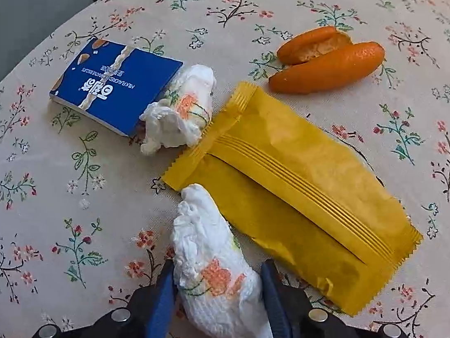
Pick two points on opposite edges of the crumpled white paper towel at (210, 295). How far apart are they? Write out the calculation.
True size: about 3.7 cm
Edge pixels: (182, 306), (260, 277)
Size in the image = sqrt((260 - 182)^2 + (306 - 277)^2) = 83 px
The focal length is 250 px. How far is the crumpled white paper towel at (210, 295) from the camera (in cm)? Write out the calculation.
Distance = focal length * true size / size in the image = 250 * 3.7 / 83 = 11.1 cm
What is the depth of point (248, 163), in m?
0.120
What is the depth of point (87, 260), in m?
0.135
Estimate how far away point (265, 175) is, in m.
0.117
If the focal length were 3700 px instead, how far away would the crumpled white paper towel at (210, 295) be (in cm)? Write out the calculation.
Distance = focal length * true size / size in the image = 3700 * 3.7 / 83 = 164.9 cm
